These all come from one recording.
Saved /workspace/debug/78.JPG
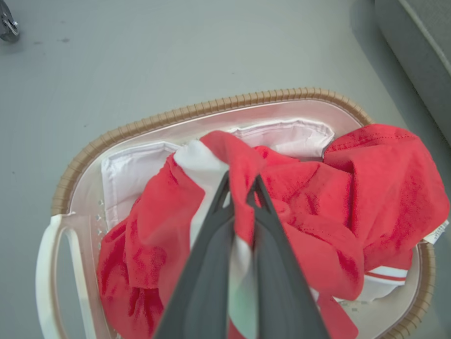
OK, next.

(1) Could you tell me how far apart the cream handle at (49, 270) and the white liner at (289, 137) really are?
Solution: 9.9 in
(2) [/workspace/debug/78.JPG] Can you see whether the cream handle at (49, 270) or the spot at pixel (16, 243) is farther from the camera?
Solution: the spot at pixel (16, 243)
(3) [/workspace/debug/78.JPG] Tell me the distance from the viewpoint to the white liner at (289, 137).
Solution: 11.2 in
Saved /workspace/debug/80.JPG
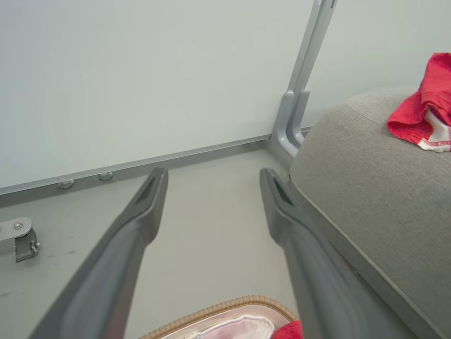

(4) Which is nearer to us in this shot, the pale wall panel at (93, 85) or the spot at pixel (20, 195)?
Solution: the pale wall panel at (93, 85)
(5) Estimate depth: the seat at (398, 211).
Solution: 15.0 in
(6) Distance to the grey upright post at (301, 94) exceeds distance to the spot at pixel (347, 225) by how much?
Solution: 10.9 in
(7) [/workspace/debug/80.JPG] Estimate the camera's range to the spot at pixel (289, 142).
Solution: 31.4 in
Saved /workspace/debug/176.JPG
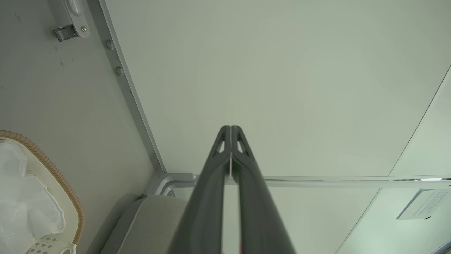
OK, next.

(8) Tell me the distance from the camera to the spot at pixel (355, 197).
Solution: 33.7 in
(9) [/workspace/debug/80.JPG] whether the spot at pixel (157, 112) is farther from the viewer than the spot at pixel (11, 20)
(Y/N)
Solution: Y
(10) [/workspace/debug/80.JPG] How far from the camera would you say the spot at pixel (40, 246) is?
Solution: 18.4 in
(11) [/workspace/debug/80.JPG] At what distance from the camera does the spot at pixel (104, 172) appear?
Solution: 22.8 in
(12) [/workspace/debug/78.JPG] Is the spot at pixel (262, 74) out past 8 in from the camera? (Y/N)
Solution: Y
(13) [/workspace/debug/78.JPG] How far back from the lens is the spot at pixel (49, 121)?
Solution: 13.5 in
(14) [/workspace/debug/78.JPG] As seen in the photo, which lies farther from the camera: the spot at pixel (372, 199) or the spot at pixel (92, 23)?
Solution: the spot at pixel (92, 23)
